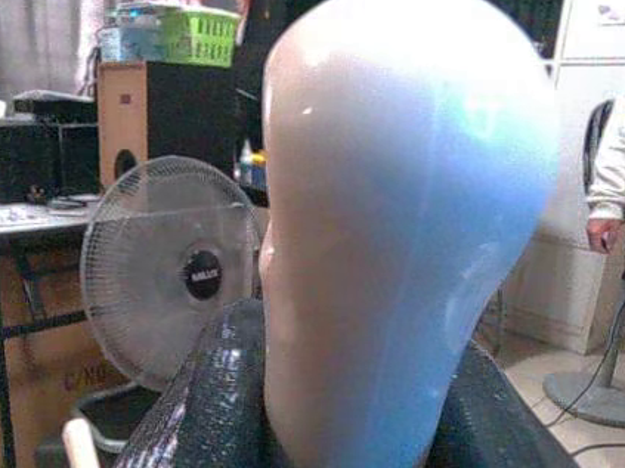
Tell me how far into the scene the spot at pixel x=121, y=306 sits, measured from the camera.
Options: 1045 millimetres | 565 millimetres | 165 millimetres | 305 millimetres
Answer:
1045 millimetres
Quick one: depth of the spot at pixel x=144, y=174?
Options: 1082 millimetres | 540 millimetres | 269 millimetres
Answer:
1082 millimetres
Is it the case that the spot at pixel x=104, y=70 lies farther from the camera than the spot at pixel x=475, y=415?
Options: No | Yes
Answer:
Yes
Can you tell how much farther the camera is from the spot at pixel x=123, y=229 than from the spot at pixel x=501, y=266?
Options: 987 millimetres | 1431 millimetres | 2074 millimetres
Answer:
987 millimetres
From where this photo was taken, how far away is the spot at pixel x=182, y=279?
Options: 4027 millimetres | 2123 millimetres | 1119 millimetres | 590 millimetres
Answer:
1119 millimetres
Roughly how far is the spot at pixel x=475, y=415 from the spot at pixel x=182, y=279 in the actual scene?
Options: 531 millimetres | 1086 millimetres
Answer:
1086 millimetres
